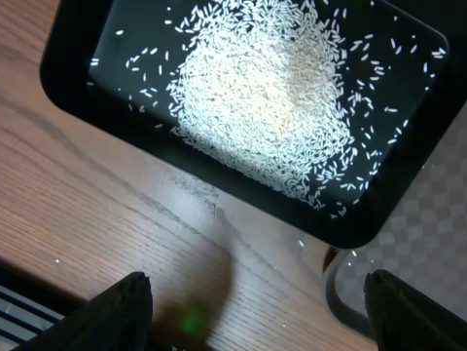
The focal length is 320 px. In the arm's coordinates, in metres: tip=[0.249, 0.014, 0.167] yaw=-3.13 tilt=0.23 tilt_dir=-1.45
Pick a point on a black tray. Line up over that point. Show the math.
Black tray: at (452, 24)
Spot straight below the gripper: (259, 169)
Offset right in the image ≈ 0.136 m
Offset up in the image ≈ 0.109 m
Image right, in the arm's axes = (cos(yaw), sin(yaw)) = (cos(-3.13), sin(-3.13)) = (-1.000, -0.012)
Image up, in the arm's axes = (-sin(yaw), cos(yaw)) = (0.012, -1.000)
Move = offset right * image right + offset up * image up = 0.136 * (-1.000, -0.012) + 0.109 * (0.012, -1.000) = (-0.135, -0.111) m
Goal = tip + move = (0.249, 0.014) + (-0.135, -0.111) = (0.114, -0.097) m
Distance to move = sqrt((-0.135)^2 + (-0.111)^2) = 0.175 m
Lined up before the move (within 0.02 m)? 0.175 >= 0.02, so no
